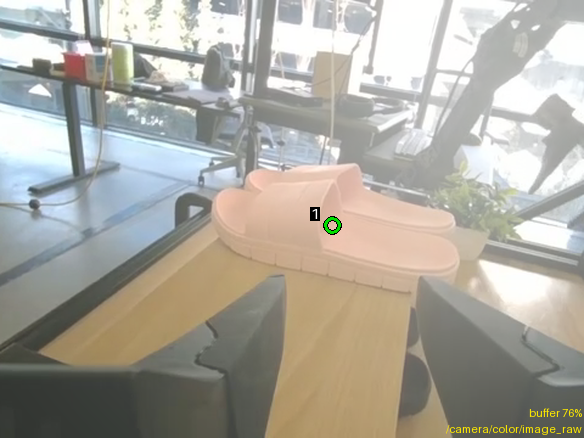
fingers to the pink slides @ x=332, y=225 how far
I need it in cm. 27.1
